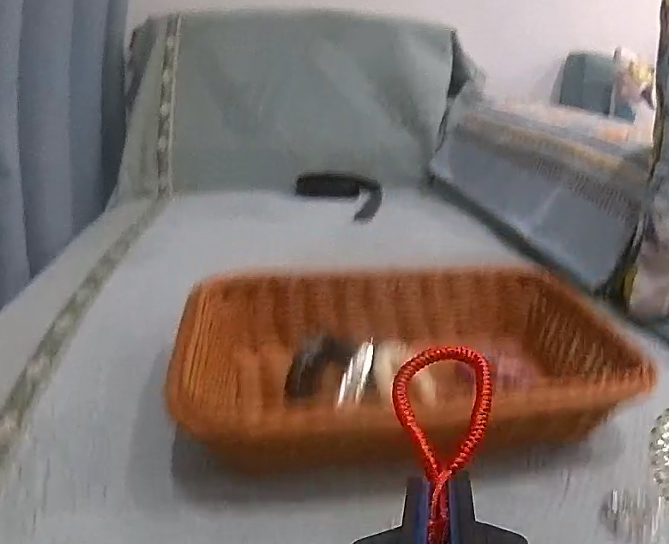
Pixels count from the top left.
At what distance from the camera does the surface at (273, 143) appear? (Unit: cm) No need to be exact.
I'd estimate 120 centimeters.
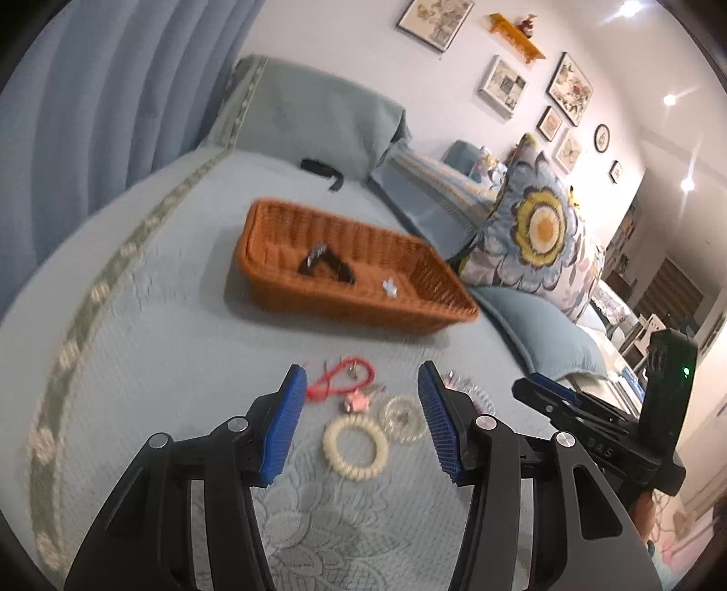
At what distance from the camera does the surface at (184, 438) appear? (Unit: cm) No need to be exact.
I'd estimate 15 centimeters.
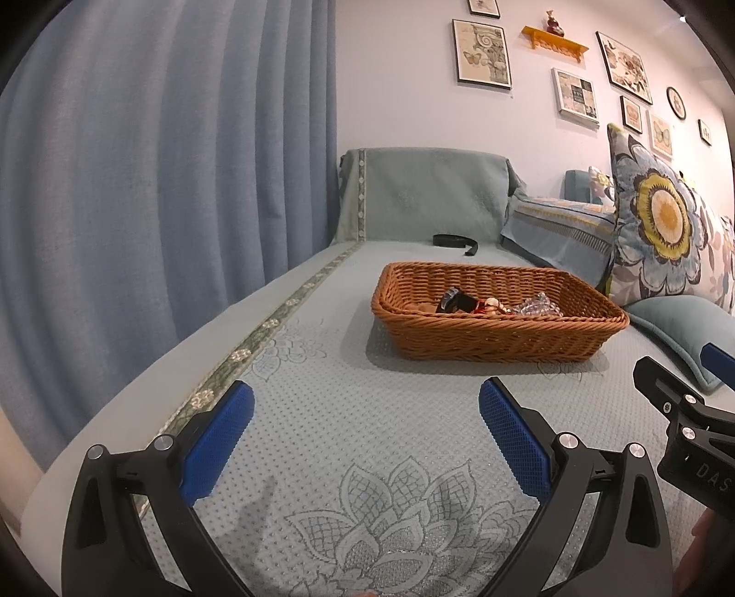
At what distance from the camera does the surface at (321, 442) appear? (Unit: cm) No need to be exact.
I'd estimate 18 centimeters.
